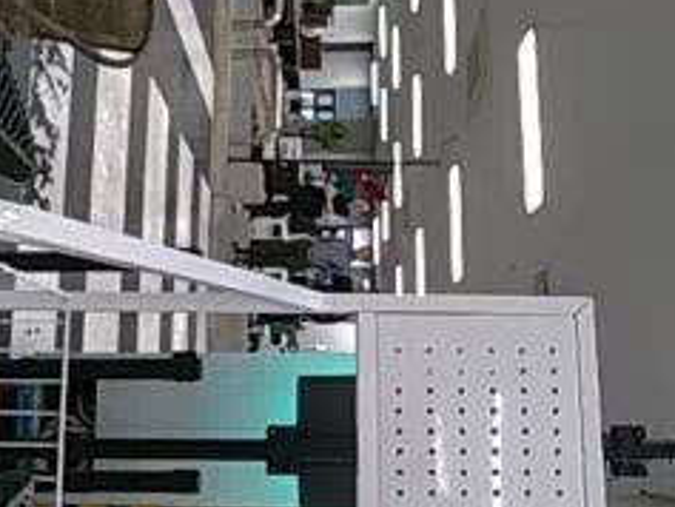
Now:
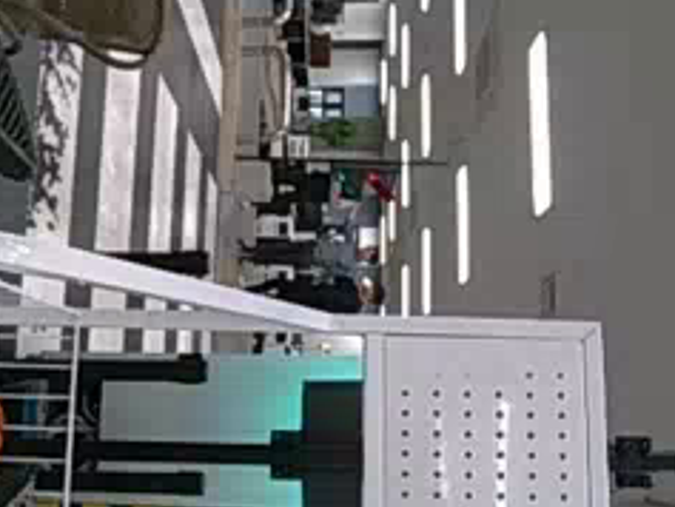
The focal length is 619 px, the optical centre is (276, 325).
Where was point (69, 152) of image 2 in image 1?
[61, 154]
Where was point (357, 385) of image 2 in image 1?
[351, 379]
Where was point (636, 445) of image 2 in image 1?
[631, 434]
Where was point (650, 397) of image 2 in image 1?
[645, 390]
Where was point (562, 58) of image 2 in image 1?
[553, 57]
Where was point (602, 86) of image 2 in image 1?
[591, 83]
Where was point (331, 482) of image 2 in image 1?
[328, 476]
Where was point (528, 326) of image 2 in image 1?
[518, 302]
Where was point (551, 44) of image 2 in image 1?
[541, 43]
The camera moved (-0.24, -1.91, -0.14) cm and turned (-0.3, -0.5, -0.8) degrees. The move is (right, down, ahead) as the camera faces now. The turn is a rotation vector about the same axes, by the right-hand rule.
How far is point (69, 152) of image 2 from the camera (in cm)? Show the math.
Match in image 1: (61, 154)
Lens distortion: small
With the camera's turn undone = (61, 154) rotated by (0.3, 0.5, 0.8) degrees = (69, 148)
Parallax in y = 148 - 152 = -4 px, too small to triangulate
Estimated depth: about 292.7 cm
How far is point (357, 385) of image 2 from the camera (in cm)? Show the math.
Match in image 1: (351, 379)
Lens distortion: small
With the camera's turn undone = (351, 379) rotated by (0.3, 0.5, 0.8) degrees = (356, 377)
Parallax in y = 377 - 385 = -8 px, too small to triangulate
Estimated depth: about 152.3 cm
